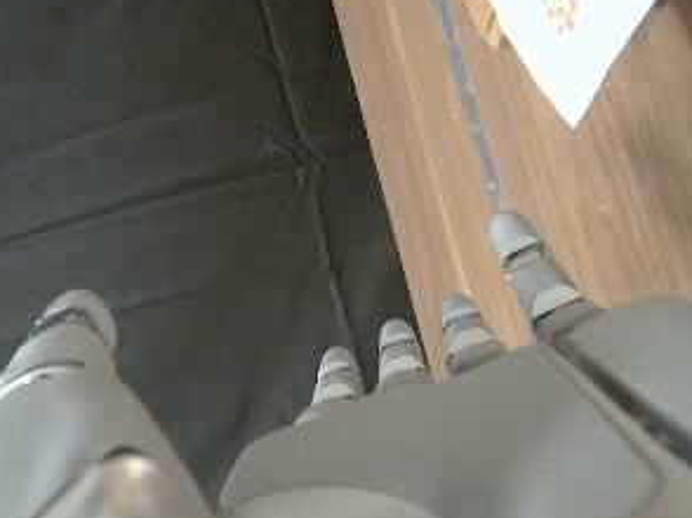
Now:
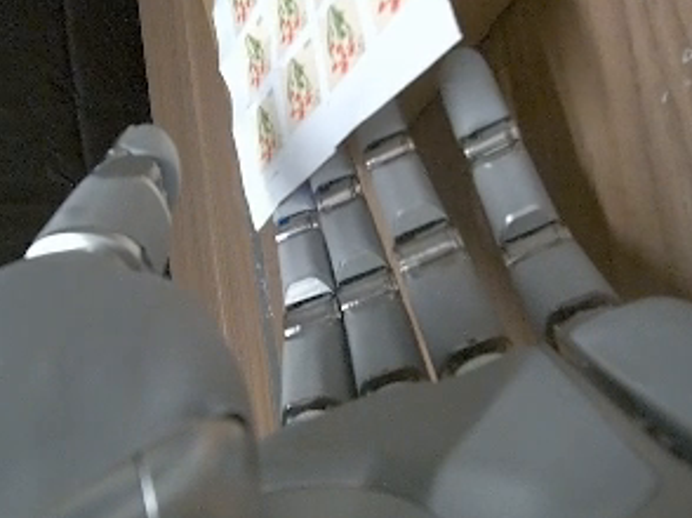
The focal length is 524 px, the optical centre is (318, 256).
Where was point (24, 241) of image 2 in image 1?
[258, 210]
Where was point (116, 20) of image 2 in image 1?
out of view
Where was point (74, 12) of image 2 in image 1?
out of view
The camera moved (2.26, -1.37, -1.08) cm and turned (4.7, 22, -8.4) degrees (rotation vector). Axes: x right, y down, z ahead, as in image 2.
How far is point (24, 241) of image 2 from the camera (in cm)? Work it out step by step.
Same point in image 1: (258, 210)
Lens distortion: small
With the camera's turn undone = (258, 210) rotated by (-4.7, -22, 8.4) degrees = (40, 225)
Parallax in x = 40 - 24 = 16 px
Pixels from centre = 40 - 318 = -278 px
Depth = (focal length * move right - pixels from centre * move ahead) / parallax = (524 * 2.26 - (-278) * (-1.08)) / 16 = (1184.24 - 300.24) / 16 = 884 / 16 = 55.2 cm
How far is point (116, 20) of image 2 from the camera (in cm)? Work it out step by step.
Same point in image 1: out of view, so can't triangulate
Depth by eye: about 63.8 cm
